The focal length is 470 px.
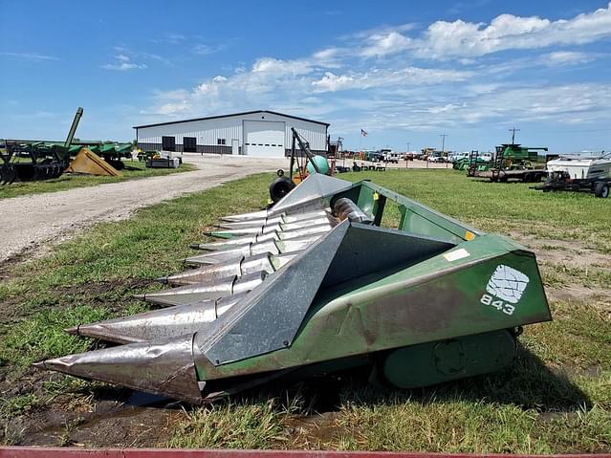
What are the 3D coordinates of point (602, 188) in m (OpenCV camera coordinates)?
(9.93, -1.34, 15.56)

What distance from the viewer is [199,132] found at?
59.3 m

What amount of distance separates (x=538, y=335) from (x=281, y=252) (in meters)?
2.07

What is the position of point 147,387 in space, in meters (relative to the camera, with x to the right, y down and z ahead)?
(-0.72, 0.72, 2.12)

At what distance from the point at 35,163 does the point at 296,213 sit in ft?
48.9

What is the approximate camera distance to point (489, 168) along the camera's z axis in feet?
91.8

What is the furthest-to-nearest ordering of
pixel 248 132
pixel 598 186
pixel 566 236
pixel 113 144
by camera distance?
pixel 248 132 > pixel 113 144 > pixel 598 186 > pixel 566 236

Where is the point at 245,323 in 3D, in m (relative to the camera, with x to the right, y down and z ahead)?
(-0.26, 0.41, 2.03)

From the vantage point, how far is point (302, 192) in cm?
620

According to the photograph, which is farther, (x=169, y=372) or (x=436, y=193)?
(x=436, y=193)

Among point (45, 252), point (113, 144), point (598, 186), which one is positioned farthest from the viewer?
point (113, 144)

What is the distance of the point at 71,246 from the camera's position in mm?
6066

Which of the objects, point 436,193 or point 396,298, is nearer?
point 396,298

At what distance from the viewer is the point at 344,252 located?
225 centimetres

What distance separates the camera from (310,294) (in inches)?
81.4

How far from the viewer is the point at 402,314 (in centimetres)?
206

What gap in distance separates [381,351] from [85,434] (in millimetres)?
1412

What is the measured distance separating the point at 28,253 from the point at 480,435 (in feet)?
18.1

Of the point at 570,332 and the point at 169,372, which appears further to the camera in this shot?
the point at 570,332

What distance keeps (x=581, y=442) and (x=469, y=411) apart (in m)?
0.49

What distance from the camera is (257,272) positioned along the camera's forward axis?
10.2 ft

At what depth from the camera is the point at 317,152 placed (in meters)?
57.8

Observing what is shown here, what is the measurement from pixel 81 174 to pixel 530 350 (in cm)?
2017
